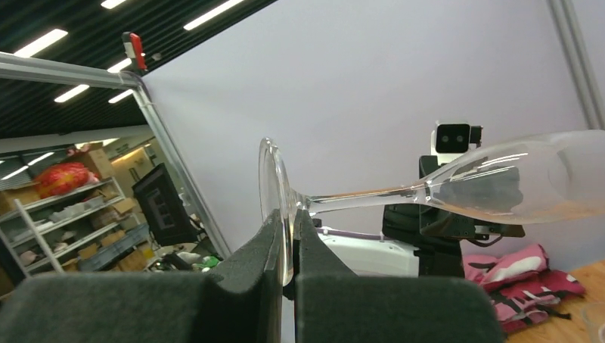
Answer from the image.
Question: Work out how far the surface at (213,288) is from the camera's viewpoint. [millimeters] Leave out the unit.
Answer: 40

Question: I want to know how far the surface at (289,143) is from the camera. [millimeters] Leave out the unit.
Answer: 882

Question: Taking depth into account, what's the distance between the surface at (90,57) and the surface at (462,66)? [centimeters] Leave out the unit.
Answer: 347.2

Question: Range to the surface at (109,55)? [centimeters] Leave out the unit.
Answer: 322.3

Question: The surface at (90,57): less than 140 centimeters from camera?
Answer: No.

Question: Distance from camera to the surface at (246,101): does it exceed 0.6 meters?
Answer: Yes.

